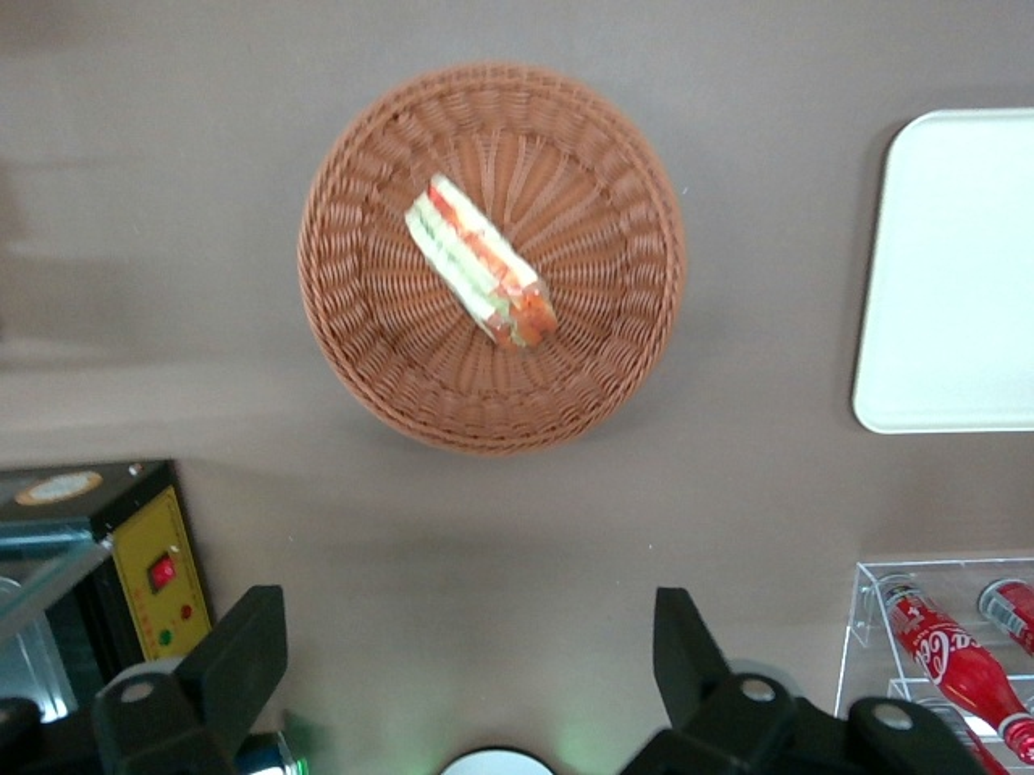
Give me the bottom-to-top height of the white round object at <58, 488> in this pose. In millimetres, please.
80 millimetres
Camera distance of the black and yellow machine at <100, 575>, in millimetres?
472 millimetres
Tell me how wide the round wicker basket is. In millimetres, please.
291 millimetres
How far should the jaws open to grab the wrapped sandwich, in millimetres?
49 millimetres
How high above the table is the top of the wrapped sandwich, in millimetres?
131 millimetres
